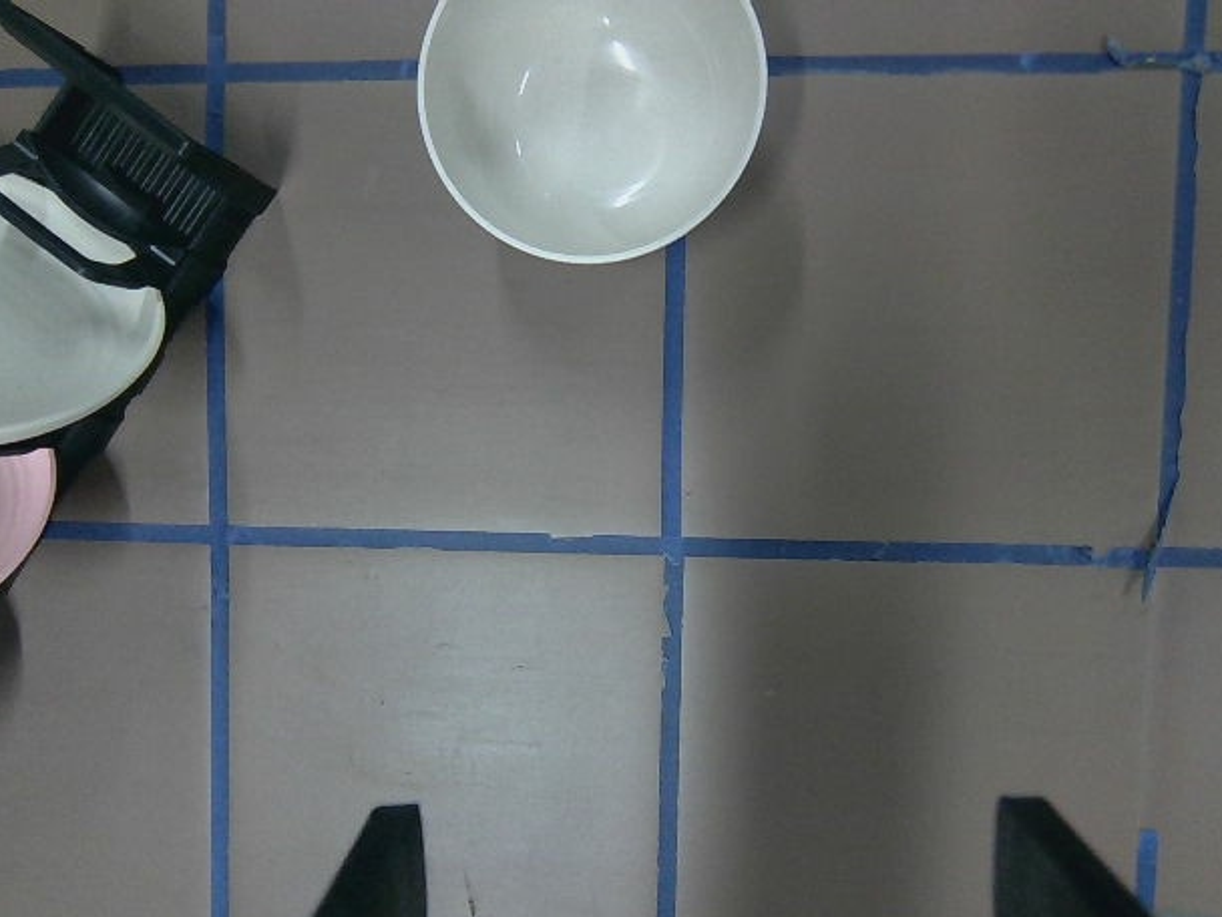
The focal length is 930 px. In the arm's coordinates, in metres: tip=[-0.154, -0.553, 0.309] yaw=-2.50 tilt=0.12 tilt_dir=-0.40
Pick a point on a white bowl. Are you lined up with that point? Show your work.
White bowl: pixel (591, 125)
Going straight down, the gripper lands at: (700, 594)
Gap right in the image ≈ -0.048 m
Gap up in the image ≈ 0.232 m
Image right, in the arm's axes = (cos(yaw), sin(yaw)) = (cos(-2.50), sin(-2.50)) = (-0.801, -0.598)
Image up, in the arm's axes = (-sin(yaw), cos(yaw)) = (0.598, -0.801)
Move = gap right * image right + gap up * image up = -0.048 * (-0.801, -0.598) + 0.232 * (0.598, -0.801) = (0.177, -0.157) m
Goal = tip + move = (-0.154, -0.553) + (0.177, -0.157) = (0.023, -0.710) m
Distance to move = sqrt(0.177^2 + (-0.157)^2) = 0.237 m
Lined up (within 0.02 m)? 0.237 >= 0.02, so no
